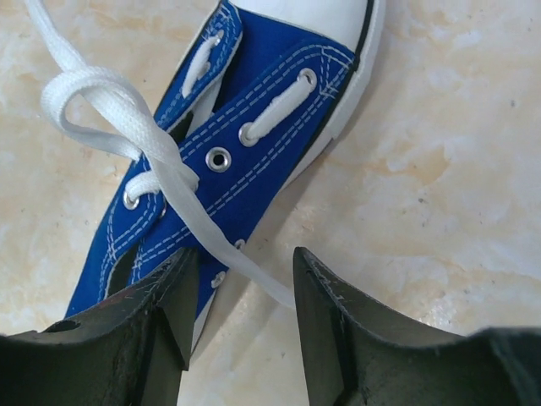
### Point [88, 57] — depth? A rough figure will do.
around 0.23 m

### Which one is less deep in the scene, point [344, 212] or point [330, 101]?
point [330, 101]

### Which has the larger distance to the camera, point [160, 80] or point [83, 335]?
point [160, 80]

